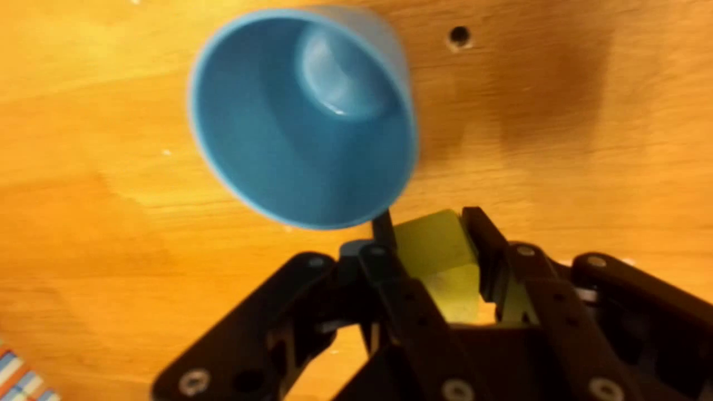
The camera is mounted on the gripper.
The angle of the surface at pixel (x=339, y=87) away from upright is 86°.
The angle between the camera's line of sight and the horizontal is 55°.
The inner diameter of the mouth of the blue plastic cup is 0.065 m.
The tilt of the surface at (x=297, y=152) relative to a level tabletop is 80°.
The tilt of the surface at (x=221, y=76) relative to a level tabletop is 85°.
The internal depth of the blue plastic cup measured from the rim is 0.074 m.
